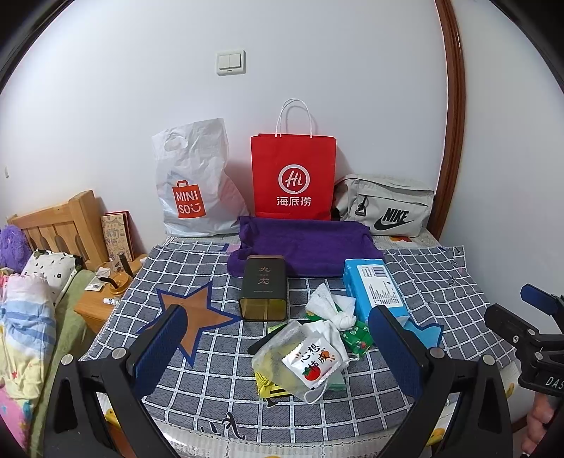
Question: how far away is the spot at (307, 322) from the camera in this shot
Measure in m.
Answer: The camera is 0.347 m from the spot at (307, 322).

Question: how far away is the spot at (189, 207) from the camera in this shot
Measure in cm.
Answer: It's 52.5 cm away.

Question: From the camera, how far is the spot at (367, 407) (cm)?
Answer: Approximately 22.8 cm.

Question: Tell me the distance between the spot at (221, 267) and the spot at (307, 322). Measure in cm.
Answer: The distance is about 24.9 cm.

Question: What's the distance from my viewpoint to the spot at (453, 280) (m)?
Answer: 0.442 m from the camera.

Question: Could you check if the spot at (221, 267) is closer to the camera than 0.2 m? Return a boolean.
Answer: False

